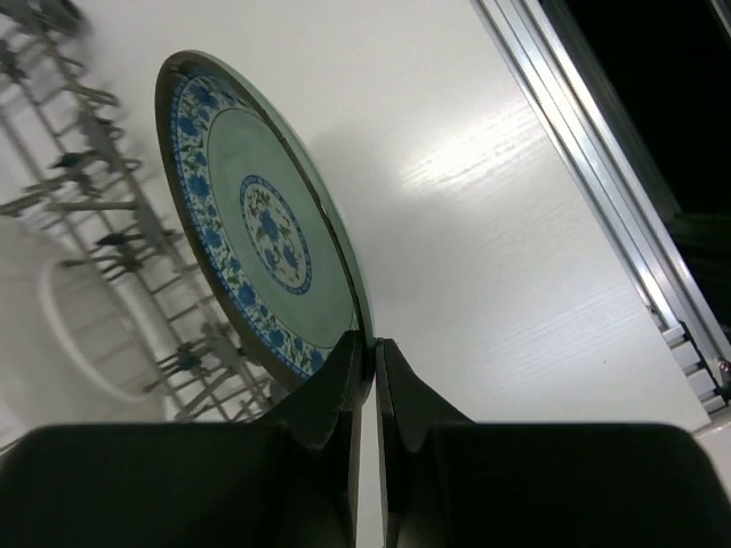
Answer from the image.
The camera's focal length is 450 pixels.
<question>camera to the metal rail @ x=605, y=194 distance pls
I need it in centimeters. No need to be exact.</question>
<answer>Approximately 37 cm.</answer>
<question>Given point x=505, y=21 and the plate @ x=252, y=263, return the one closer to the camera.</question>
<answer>It's the plate @ x=252, y=263.</answer>
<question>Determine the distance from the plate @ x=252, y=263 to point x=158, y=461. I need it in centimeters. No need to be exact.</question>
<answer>Somewhere around 19 cm.</answer>
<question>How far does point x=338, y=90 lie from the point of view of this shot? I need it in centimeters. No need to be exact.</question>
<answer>Maybe 37 cm.</answer>
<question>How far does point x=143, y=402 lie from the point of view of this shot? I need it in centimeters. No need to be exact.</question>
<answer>The camera is 33 cm from point x=143, y=402.</answer>
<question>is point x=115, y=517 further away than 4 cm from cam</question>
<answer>no</answer>
